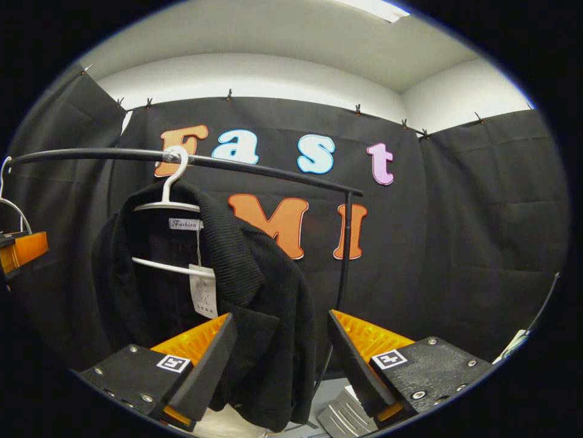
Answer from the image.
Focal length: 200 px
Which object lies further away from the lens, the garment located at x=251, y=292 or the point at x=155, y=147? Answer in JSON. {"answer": "point at x=155, y=147"}
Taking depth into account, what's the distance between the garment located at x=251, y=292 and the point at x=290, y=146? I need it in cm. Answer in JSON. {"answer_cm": 94.7}
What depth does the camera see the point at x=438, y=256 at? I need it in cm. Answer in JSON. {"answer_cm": 94.6}
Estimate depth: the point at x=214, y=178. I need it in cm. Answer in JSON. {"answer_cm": 90.7}
